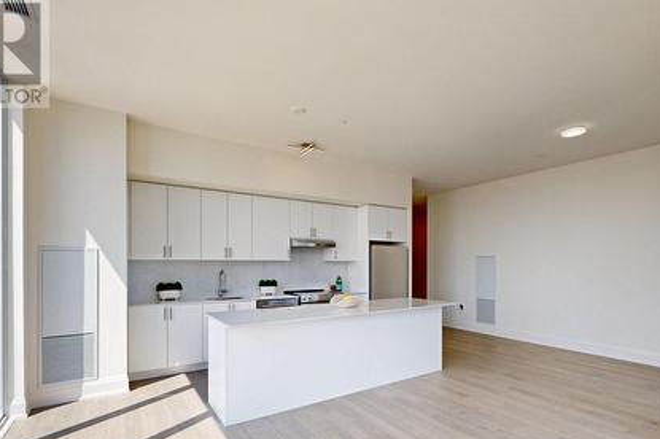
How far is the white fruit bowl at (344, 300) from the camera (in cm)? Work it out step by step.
Edges: (330, 300), (362, 300)
True span ≈ 34.1 cm
Span in pixels = 362 - 330 = 32 px
Focal length ≈ 360 px
Distance = focal length · true span / span in pixels = 360 · 34.1 / 32 = 383.6 cm
